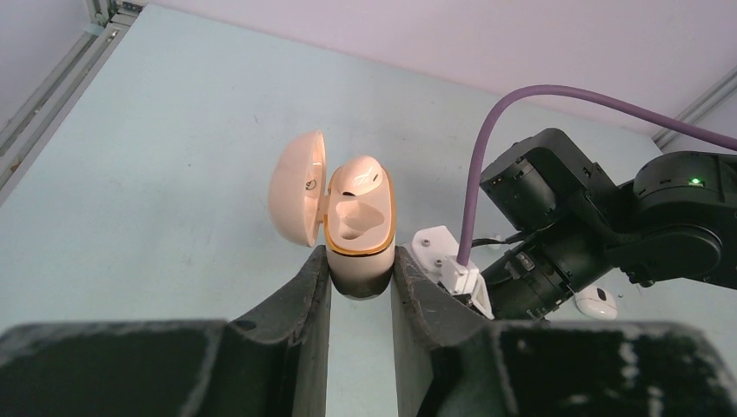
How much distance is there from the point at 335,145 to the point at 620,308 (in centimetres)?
46.1

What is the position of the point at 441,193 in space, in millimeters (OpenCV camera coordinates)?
(102, -24, 547)

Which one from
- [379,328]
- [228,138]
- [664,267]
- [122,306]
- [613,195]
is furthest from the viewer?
[228,138]

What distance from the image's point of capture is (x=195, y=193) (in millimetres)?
422

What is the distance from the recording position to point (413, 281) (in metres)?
0.106

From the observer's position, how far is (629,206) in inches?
10.71

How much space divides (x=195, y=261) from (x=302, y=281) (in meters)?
0.314

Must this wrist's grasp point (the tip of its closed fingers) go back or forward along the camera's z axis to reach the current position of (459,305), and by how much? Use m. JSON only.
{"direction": "back", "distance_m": 0.060}

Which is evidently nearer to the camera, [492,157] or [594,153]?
[492,157]

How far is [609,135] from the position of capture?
84.2 centimetres

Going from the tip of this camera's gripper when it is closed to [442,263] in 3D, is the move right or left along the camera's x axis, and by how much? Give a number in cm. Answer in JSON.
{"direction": "right", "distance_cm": 5.0}

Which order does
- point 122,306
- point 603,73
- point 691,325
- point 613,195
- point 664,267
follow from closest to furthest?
point 664,267 → point 613,195 → point 122,306 → point 691,325 → point 603,73

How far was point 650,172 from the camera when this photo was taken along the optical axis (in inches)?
10.10

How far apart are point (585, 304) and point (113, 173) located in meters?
0.586

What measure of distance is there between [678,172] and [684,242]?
5.2 centimetres

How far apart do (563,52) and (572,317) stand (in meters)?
0.524

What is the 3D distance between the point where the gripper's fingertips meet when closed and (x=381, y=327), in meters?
0.265

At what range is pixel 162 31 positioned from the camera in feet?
1.894

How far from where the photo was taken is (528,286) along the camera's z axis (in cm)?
28.5

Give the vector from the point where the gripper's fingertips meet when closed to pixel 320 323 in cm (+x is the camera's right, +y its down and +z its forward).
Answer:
(-1.0, 1.0, -5.8)

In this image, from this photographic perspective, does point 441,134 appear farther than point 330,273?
Yes

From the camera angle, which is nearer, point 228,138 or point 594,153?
point 228,138

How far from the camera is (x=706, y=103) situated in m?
0.817

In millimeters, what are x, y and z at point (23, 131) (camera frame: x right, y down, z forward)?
(-405, -91, 432)

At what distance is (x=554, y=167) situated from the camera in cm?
26.0

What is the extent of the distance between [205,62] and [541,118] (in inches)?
25.62

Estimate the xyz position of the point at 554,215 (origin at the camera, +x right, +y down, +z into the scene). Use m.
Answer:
(0.135, 0.005, 0.273)
